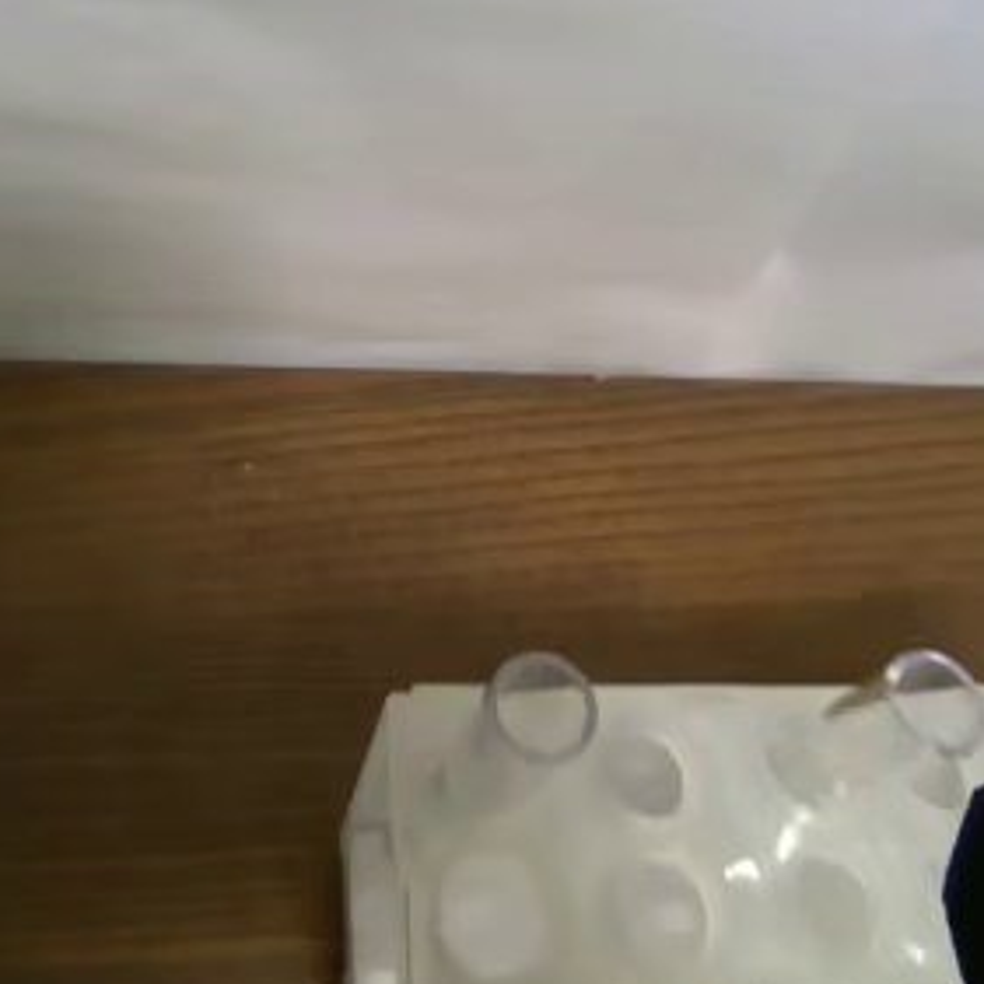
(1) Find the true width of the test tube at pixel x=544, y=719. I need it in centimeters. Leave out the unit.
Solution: 1.7
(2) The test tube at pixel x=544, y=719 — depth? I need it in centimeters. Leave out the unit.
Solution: 20.5
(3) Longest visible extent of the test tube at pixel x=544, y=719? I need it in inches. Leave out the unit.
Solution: 1.3
